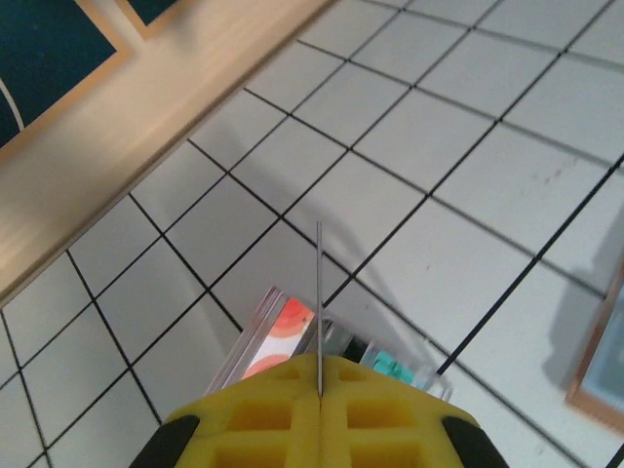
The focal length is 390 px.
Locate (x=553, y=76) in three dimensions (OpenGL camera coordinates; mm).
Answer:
(228, 150, -358)

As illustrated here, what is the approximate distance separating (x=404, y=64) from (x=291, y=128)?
0.145m

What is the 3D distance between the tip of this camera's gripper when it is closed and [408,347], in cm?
21.0

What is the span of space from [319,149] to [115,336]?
279mm

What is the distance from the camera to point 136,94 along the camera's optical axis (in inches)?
18.05

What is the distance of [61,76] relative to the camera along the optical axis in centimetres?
40.4

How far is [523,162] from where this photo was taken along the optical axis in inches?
12.87

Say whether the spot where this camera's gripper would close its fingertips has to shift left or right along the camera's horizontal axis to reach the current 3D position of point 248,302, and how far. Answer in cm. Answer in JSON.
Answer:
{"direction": "left", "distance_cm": 5.7}

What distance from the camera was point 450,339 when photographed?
27.8 cm

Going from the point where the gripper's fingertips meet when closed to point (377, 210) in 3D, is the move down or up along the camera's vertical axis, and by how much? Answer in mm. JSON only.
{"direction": "up", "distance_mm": 58}

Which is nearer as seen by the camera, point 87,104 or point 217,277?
point 217,277

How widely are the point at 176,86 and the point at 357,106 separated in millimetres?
234

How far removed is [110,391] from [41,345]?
0.118 meters

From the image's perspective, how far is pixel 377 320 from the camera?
0.302 metres

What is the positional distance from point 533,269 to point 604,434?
0.109 meters

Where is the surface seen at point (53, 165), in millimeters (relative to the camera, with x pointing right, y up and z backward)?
(-297, 82, -441)

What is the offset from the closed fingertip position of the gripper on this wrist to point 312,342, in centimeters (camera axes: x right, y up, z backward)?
(0.0, -3.5, -15.9)

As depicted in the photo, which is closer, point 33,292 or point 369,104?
point 369,104

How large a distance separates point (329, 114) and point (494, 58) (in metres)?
0.179

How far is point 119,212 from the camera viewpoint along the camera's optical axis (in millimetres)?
465

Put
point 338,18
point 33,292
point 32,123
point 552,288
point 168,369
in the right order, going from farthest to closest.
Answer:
point 338,18, point 33,292, point 32,123, point 168,369, point 552,288

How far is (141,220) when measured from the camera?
1.459 ft

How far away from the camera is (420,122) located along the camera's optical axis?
383mm

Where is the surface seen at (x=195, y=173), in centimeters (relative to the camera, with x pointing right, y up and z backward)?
(-13.5, 7.4, -45.4)

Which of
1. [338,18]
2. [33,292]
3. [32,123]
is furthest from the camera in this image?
[338,18]

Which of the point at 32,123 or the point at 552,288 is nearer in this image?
the point at 552,288

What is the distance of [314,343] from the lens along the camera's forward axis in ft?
0.826
